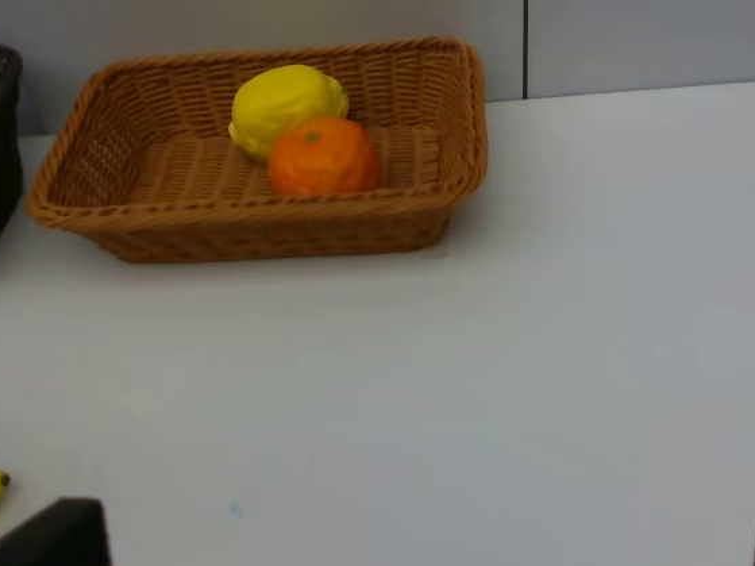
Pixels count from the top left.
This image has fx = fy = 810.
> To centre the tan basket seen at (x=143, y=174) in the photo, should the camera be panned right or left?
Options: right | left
left
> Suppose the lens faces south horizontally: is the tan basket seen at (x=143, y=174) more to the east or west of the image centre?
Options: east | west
east
